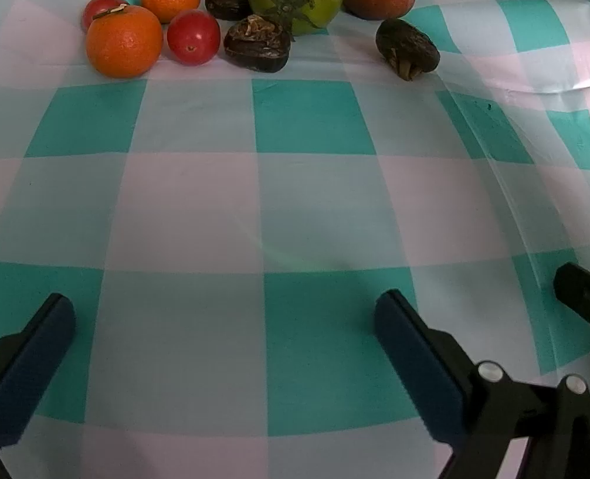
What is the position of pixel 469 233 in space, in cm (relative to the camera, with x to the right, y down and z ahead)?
(7.8, 0.0, 14.8)

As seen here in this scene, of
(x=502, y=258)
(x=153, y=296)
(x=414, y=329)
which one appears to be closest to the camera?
(x=414, y=329)

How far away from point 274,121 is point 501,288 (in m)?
0.128

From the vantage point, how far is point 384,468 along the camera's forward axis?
9.7 cm

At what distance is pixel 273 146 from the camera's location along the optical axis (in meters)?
0.156

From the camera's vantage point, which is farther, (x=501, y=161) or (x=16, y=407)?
(x=501, y=161)

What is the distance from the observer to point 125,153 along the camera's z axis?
0.143 metres

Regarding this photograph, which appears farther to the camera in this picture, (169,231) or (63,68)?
(63,68)

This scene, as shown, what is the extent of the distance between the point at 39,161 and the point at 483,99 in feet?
0.865

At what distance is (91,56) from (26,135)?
5.4 cm

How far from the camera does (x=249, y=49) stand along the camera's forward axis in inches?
6.77

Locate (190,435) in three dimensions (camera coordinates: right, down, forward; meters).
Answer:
(-0.028, 0.060, 0.095)

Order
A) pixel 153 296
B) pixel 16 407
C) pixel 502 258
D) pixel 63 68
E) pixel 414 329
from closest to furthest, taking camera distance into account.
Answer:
pixel 16 407 < pixel 414 329 < pixel 153 296 < pixel 502 258 < pixel 63 68

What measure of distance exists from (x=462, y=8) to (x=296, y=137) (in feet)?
0.714

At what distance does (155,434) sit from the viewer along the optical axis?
9.3cm

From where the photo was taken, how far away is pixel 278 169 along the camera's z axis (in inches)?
5.89

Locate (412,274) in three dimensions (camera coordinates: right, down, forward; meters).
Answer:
(0.045, 0.014, 0.134)

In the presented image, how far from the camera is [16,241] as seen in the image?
11.2cm

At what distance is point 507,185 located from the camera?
0.167 m

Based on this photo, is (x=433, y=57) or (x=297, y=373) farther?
(x=433, y=57)

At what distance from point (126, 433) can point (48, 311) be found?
0.044 meters

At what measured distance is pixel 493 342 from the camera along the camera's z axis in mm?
124

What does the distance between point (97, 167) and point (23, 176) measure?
3.8 cm
